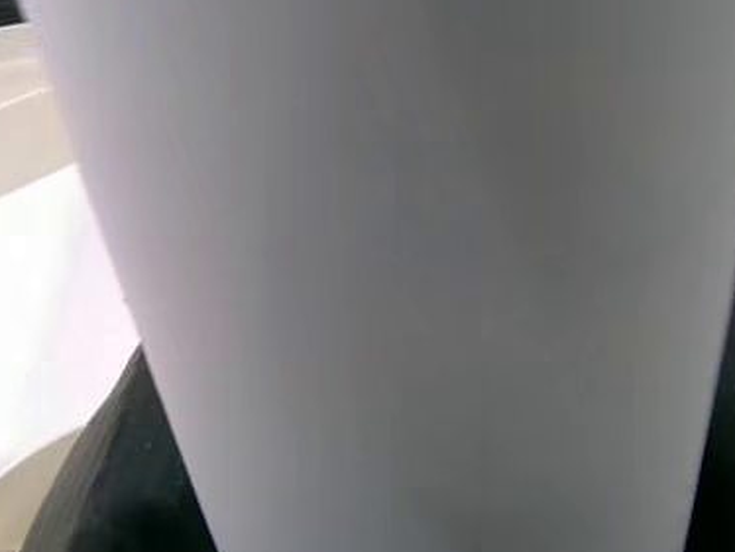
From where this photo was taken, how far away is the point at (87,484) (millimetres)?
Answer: Somewhere near 63 mm.
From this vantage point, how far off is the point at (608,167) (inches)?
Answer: That's 1.9 in.
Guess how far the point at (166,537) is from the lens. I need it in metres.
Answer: Approximately 0.061 m.
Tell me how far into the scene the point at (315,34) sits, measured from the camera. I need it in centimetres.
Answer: Depth: 4.3 cm.
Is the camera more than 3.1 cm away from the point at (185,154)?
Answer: Yes.
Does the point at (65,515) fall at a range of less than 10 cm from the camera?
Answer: Yes.
